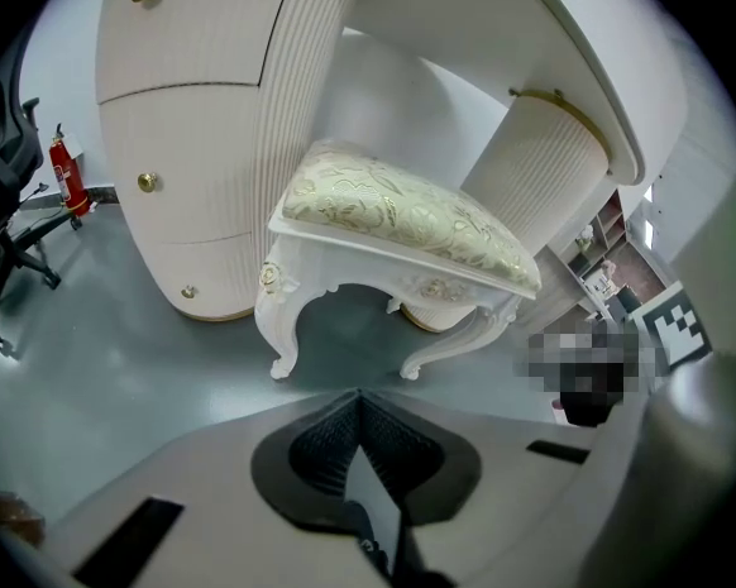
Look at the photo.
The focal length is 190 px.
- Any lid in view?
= no
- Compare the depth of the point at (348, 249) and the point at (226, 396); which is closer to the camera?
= point at (348, 249)
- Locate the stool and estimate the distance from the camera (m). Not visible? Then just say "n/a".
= (405, 216), 0.156 m
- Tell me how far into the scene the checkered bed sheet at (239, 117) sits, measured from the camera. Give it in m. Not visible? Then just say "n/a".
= n/a
